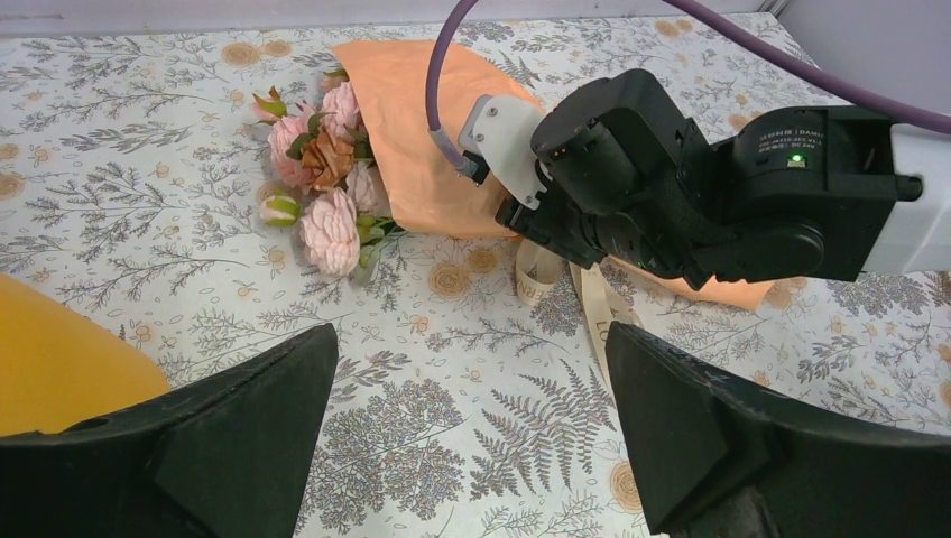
In a selfie-style mirrored version of this photo, is the yellow vase at column 77, row 376 on the right side?
1) no
2) yes
Answer:
2
Suppose each object is pasted where the other one was. Is the yellow vase at column 77, row 376 now to the left or right of the beige ribbon at column 606, row 307?
1) right
2) left
Answer:
1
